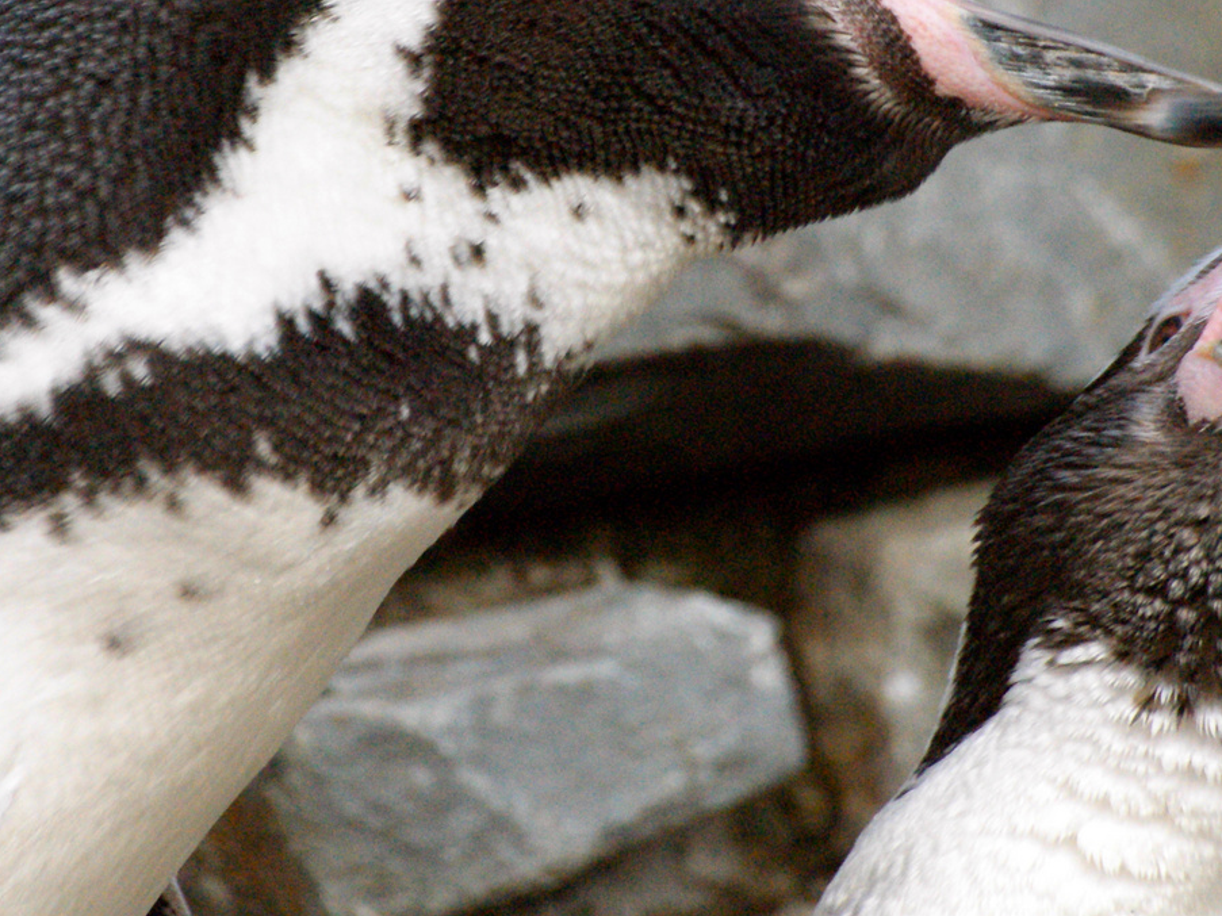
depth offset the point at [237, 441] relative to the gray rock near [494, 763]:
-0.333 m
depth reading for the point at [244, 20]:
0.766 m
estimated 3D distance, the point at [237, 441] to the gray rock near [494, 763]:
0.355 m
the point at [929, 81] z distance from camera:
0.786 m
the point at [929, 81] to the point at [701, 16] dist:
0.052 m
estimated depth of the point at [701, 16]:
0.773 m
